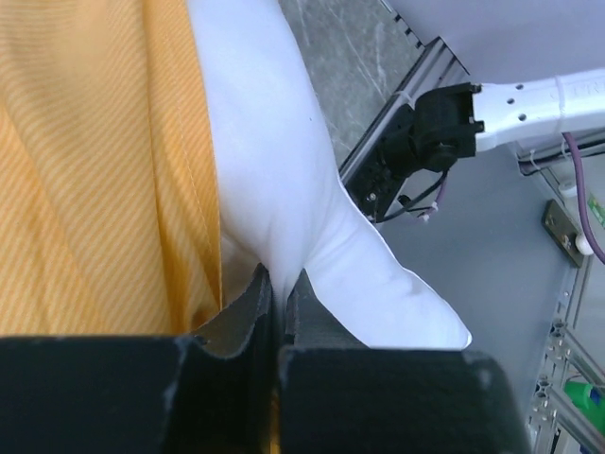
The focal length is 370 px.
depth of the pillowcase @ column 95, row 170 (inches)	5.7
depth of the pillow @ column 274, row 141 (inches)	6.1
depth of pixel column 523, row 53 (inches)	24.3
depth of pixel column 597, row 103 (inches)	14.3
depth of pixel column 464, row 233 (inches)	24.0
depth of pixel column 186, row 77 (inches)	6.2
